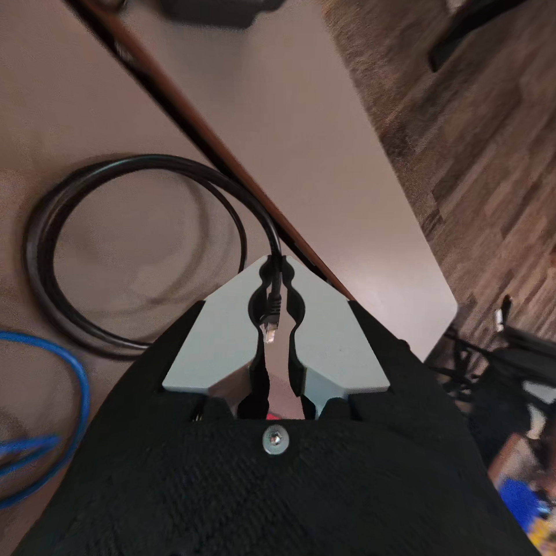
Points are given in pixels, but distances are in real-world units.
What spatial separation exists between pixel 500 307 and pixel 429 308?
2.551 m

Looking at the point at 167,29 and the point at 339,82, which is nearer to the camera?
the point at 167,29

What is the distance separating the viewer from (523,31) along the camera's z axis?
1.406 meters

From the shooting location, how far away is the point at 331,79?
0.243 m

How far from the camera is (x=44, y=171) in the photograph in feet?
0.550

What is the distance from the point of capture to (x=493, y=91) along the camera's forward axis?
1.422 m

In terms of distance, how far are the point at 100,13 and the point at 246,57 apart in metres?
0.105

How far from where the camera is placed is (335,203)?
284mm

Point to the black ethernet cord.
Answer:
(120, 168)

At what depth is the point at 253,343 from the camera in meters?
0.077

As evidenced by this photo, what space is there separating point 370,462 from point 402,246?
1.197ft

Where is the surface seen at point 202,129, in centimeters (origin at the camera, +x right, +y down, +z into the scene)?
(-6.6, -13.0, 20.4)

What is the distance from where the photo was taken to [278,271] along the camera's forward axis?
0.145 metres

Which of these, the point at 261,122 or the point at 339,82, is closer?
the point at 261,122

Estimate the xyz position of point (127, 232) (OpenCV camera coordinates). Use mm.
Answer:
(-129, -38, 199)

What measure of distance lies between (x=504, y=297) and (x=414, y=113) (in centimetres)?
201.0

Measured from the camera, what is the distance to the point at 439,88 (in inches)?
48.19

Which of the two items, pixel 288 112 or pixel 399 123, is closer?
pixel 288 112
